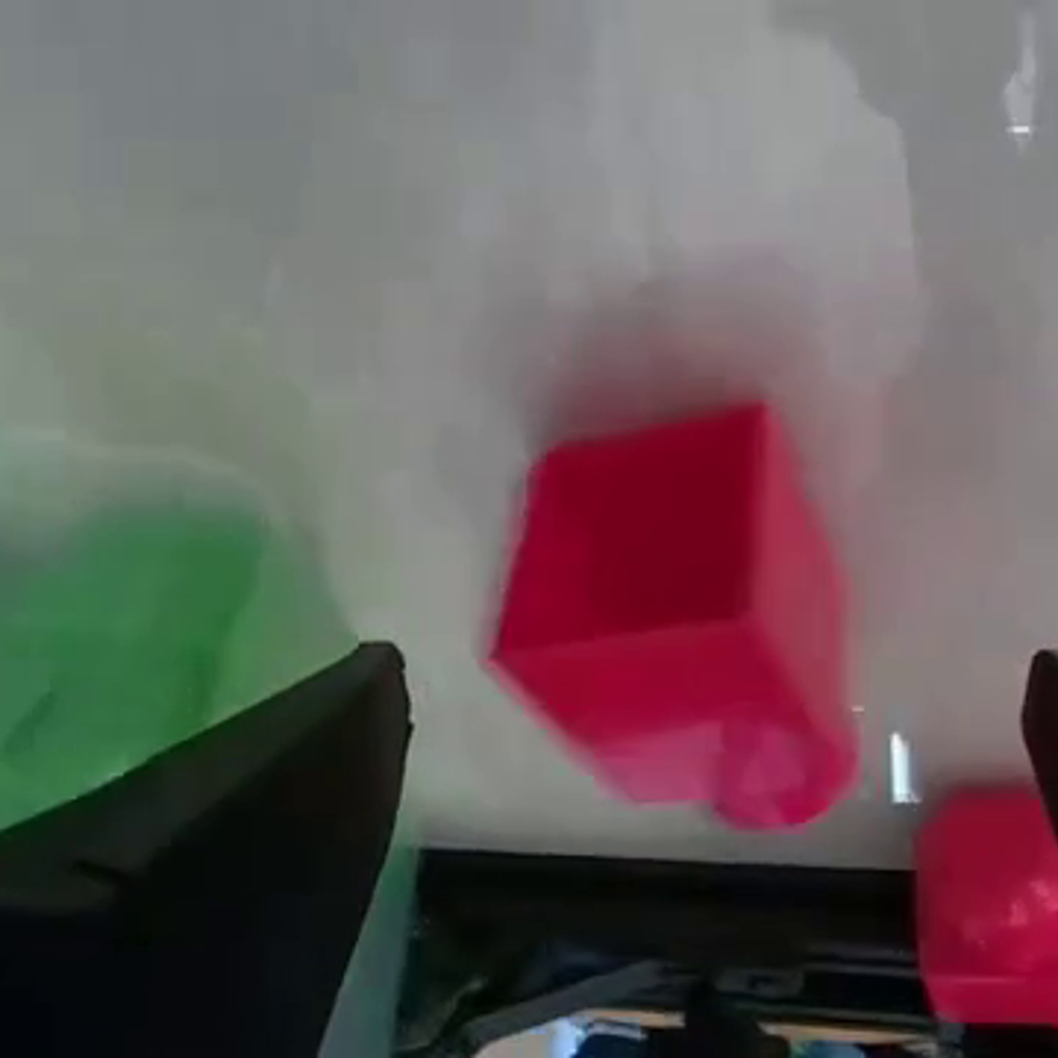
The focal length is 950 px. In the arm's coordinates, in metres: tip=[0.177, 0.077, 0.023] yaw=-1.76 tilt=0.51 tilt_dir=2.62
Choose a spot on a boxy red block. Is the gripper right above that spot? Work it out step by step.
Boxy red block: pixel (671, 601)
Where the gripper would land: (729, 691)
Error right in the picture ≈ -0.008 m
Error up in the picture ≈ 0.011 m
Picture right, in the arm's axes = (cos(yaw), sin(yaw)) = (cos(-1.76), sin(-1.76)) = (-0.188, -0.982)
Picture up, in the arm's axes = (-sin(yaw), cos(yaw)) = (0.982, -0.188)
Move = error right × picture right + error up × picture up = -0.008 × (-0.188, -0.982) + 0.011 × (0.982, -0.188) = (0.012, 0.006) m
Target = tip + move = (0.177, 0.077) + (0.012, 0.006) = (0.189, 0.083) m
Distance to move = √(0.012² + 0.006²) = 0.013 m
Lined up (within 0.02 m)? 0.013 < 0.02, so yes
